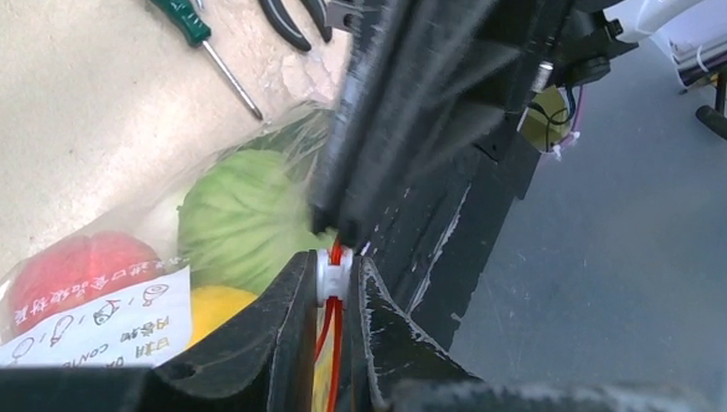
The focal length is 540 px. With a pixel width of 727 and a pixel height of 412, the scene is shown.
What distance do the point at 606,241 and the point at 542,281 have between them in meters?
0.112

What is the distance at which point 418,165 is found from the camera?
0.472ft

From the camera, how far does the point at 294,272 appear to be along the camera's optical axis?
0.125 metres

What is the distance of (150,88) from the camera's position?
38.9 centimetres

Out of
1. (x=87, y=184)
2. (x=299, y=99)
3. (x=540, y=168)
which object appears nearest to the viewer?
(x=87, y=184)

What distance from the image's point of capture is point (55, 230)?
34.2cm

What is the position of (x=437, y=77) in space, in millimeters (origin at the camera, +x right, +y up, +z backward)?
(17, 29, -121)

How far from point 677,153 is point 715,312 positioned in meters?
0.203

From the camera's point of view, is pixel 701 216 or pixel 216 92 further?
pixel 701 216

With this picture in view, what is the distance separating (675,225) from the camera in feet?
2.160

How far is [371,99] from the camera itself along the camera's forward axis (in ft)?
0.401

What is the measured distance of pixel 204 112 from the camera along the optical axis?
0.405m

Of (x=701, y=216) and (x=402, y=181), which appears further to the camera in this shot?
(x=701, y=216)

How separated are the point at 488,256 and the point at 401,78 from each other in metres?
0.404

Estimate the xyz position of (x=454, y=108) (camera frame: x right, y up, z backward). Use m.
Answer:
(0.028, 0.030, -0.161)

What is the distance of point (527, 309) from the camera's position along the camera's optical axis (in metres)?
0.514

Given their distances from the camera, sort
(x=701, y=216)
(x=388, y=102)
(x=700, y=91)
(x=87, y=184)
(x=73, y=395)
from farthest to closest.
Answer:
1. (x=700, y=91)
2. (x=701, y=216)
3. (x=87, y=184)
4. (x=388, y=102)
5. (x=73, y=395)

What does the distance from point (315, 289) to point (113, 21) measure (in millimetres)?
357

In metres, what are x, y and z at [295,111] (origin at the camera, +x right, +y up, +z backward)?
(-0.056, 0.078, -0.436)

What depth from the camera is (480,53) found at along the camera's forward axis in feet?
0.492

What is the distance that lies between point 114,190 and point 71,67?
9.2 centimetres

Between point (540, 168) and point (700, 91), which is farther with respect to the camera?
point (700, 91)
